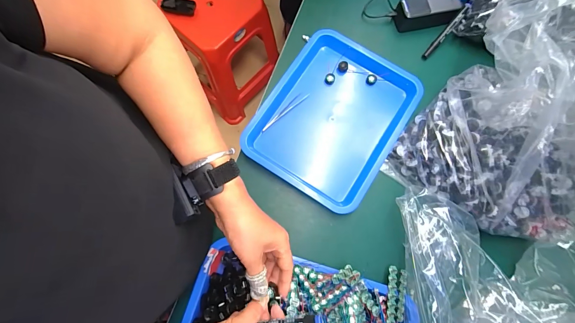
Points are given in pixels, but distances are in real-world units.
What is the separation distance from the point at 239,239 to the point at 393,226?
1.058ft

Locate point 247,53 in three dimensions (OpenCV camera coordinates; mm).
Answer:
(-197, -535, 1397)

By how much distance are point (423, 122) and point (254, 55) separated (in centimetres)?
106.2

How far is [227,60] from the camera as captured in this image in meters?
1.008

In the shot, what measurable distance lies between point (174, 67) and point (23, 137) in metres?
0.158

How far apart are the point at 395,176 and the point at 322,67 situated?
27.4cm

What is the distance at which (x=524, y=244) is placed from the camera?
52.8cm

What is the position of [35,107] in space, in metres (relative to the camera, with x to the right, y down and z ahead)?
(-0.142, -0.031, 0.160)

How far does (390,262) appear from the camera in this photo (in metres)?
0.503

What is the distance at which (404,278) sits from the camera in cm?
48.8

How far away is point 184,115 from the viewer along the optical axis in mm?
293

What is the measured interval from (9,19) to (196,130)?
0.157m

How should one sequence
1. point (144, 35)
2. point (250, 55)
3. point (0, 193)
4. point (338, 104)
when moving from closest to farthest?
point (0, 193) < point (144, 35) < point (338, 104) < point (250, 55)

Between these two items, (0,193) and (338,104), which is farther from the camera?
(338,104)

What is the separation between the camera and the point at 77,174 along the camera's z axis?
179mm

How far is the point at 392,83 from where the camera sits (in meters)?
0.600

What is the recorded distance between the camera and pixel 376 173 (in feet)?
1.841

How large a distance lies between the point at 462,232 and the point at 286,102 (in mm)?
403

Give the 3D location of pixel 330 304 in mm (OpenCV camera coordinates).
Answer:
(65, 218, 430)

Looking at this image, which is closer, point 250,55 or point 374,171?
point 374,171

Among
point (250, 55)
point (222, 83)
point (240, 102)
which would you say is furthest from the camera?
point (250, 55)

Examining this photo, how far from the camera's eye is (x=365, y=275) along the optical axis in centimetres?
50.5

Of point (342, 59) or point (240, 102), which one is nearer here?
point (342, 59)
